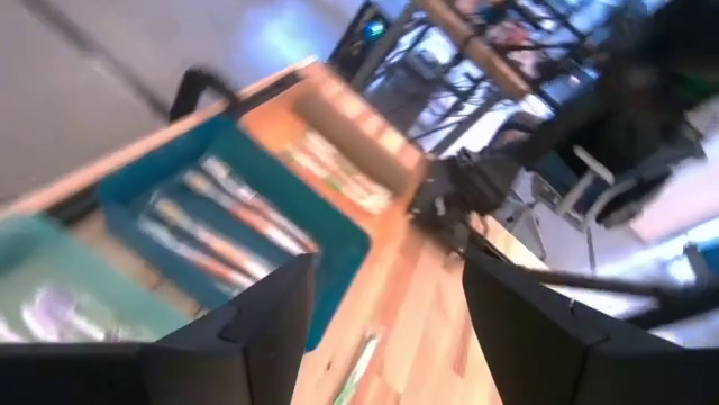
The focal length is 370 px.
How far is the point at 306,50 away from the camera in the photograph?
7.904 feet

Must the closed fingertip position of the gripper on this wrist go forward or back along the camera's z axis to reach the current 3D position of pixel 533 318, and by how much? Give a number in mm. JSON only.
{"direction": "back", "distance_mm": 38}

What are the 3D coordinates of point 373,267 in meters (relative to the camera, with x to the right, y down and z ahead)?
(0.017, 0.090, 0.541)

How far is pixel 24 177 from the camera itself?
3.639 feet

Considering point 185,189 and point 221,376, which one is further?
point 185,189

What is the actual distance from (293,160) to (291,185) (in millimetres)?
97

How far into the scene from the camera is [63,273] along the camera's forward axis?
324 millimetres

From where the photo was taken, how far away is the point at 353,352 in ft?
1.46

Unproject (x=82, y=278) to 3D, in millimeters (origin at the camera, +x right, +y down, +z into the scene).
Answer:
(-256, 66, 330)

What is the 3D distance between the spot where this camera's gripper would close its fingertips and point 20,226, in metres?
0.34

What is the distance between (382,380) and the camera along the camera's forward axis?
1.461 feet

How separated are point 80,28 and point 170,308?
5.831 feet

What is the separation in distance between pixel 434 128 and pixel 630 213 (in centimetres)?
125.0

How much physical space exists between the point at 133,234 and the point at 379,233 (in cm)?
35.0

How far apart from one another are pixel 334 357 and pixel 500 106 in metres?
1.64

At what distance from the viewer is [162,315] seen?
34.9cm

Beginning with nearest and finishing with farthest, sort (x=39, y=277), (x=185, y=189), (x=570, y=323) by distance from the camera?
(x=570, y=323)
(x=39, y=277)
(x=185, y=189)

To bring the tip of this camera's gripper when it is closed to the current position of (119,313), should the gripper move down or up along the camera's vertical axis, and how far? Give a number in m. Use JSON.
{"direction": "down", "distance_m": 0.079}

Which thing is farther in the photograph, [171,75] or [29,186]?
[171,75]

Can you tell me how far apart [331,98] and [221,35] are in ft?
5.49

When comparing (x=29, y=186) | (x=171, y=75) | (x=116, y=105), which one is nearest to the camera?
(x=29, y=186)

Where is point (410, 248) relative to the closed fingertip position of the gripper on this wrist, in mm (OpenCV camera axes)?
(72, 51, 501)

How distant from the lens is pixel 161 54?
5.588ft

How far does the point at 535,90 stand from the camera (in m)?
1.71

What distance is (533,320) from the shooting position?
0.235 ft

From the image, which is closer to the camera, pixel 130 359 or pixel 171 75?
pixel 130 359

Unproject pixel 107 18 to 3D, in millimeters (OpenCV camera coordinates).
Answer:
(-1164, -857, 1646)
